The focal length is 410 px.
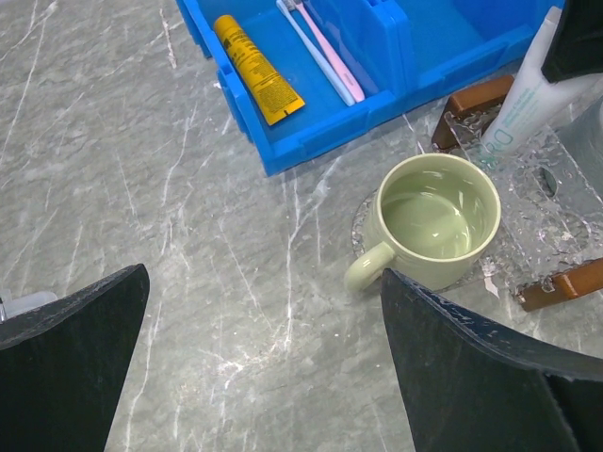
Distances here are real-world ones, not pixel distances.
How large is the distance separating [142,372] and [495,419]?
0.370 metres

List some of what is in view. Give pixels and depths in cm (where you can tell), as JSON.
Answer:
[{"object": "yellow-orange toothpaste", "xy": [258, 71], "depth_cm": 45.2}, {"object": "white toothpaste", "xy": [529, 93], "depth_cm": 29.5}, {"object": "thin pale toothbrushes", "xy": [339, 69], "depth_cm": 45.8}, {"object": "blue bin", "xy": [323, 139], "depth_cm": 39.7}, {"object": "clear tray", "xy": [562, 201]}]

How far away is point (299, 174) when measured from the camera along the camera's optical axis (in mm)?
433

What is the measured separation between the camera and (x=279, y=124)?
1.474 feet

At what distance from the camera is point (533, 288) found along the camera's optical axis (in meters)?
0.343

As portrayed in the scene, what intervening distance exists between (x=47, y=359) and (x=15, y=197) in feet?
1.524

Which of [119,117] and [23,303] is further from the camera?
[119,117]

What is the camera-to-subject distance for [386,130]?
0.443 metres

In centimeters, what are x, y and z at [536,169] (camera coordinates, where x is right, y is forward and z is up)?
(19.4, 34.4, 4.6)

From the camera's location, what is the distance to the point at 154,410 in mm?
364

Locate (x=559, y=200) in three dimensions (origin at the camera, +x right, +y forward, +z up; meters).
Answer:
(0.205, 0.333, 0.021)

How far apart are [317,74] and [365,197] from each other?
0.521 ft

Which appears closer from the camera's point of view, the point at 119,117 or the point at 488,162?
the point at 488,162

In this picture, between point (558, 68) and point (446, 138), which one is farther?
point (446, 138)

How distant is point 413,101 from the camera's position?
16.06 inches

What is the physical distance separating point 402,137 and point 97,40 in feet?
1.359

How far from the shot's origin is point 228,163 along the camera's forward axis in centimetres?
44.4

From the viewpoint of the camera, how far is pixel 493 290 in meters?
0.379
